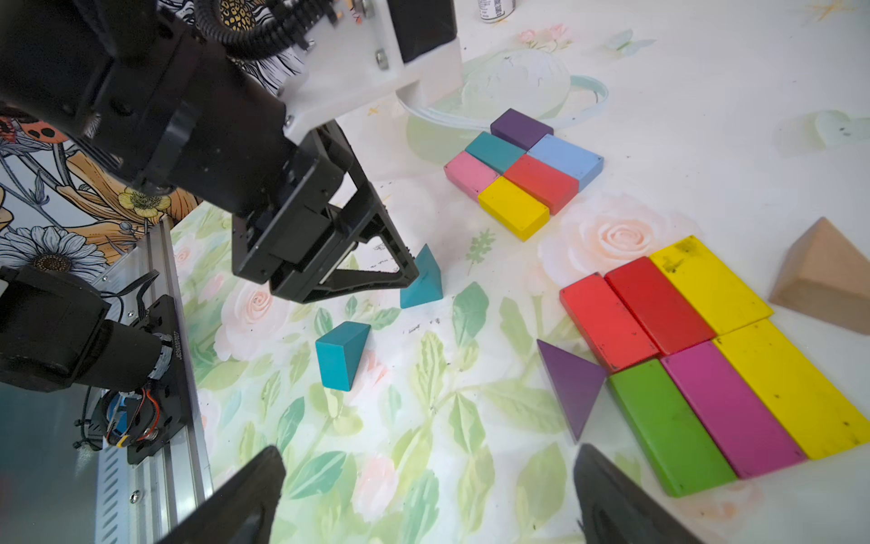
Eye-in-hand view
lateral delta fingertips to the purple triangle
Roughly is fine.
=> 82 millimetres right or so.
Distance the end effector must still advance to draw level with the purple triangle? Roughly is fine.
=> Approximately 71 millimetres.
